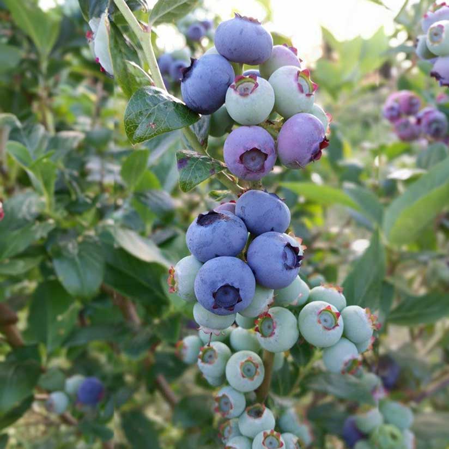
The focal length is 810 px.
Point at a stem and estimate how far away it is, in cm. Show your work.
Position in the image: (267, 376)
Edge pixels: (261, 402), (270, 352)
Size in the image = sqrt((270 - 261)**2 + (402 - 352)**2) = 51 px
True size ~ 1.7 cm
Depth = focal length * true size / size in the image = 810 * 1.7 / 51 = 27.0 cm
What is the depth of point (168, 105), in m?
0.222
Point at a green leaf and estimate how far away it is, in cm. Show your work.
Position in the image: (366, 276)
Edge pixels: (357, 305), (378, 231)
Size in the image = sqrt((378 - 357)**2 + (305 - 231)**2) = 77 px
True size ~ 2.7 cm
Depth = focal length * true size / size in the image = 810 * 2.7 / 77 = 28.4 cm
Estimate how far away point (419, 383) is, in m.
0.534
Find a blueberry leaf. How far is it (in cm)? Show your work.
Position in the image: (155, 114)
Edge pixels: (125, 118), (197, 114)
Size in the image = sqrt((197 - 125)**2 + (118 - 114)**2) = 72 px
True size ~ 2.0 cm
Depth = focal length * true size / size in the image = 810 * 2.0 / 72 = 22.5 cm
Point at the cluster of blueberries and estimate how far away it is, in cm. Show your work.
Position in the image: (76, 394)
Edge pixels: (45, 405), (103, 385)
Size in the image = sqrt((103 - 45)**2 + (405 - 385)**2) = 61 px
True size ~ 3.4 cm
Depth = focal length * true size / size in the image = 810 * 3.4 / 61 = 45.1 cm
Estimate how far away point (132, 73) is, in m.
0.233
